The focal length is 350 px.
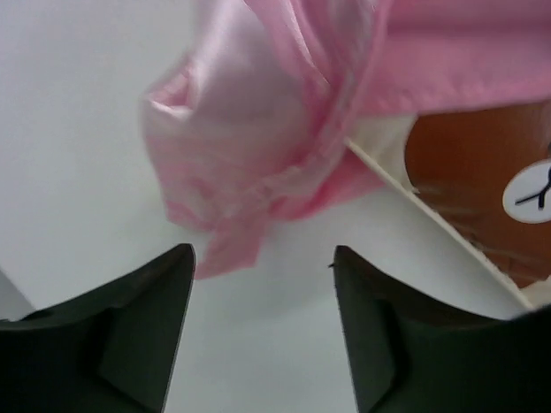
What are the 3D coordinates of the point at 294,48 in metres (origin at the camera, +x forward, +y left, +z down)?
(0.190, -0.010, -0.087)

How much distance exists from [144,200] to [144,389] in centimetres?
20.0

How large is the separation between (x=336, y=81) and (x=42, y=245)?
311mm

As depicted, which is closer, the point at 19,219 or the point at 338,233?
the point at 338,233

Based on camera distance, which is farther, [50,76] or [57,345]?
[50,76]

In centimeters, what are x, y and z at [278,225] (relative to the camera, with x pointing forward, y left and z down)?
(25.0, -0.2, 1.3)

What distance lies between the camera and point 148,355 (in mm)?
100

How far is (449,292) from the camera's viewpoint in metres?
0.230

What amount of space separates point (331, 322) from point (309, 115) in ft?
0.516

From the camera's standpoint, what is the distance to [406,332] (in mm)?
63

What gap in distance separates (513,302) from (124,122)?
0.970 feet

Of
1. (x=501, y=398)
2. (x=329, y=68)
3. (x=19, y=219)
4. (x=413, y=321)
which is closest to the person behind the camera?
(x=501, y=398)

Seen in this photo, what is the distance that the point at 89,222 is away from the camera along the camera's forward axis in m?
0.302

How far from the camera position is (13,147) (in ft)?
0.966

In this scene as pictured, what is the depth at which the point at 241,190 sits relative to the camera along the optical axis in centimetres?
23.4

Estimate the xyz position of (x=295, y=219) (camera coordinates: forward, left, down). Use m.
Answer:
(0.244, -0.014, 0.009)

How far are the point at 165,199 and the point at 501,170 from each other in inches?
8.67

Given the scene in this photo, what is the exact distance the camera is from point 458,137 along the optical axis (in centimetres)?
18.9

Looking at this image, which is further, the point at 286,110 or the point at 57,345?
the point at 286,110

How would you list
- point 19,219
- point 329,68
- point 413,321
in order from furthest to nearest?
point 19,219, point 329,68, point 413,321

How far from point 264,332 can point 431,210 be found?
16.9 cm

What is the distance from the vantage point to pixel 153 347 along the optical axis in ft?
0.340

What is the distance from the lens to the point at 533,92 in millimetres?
169
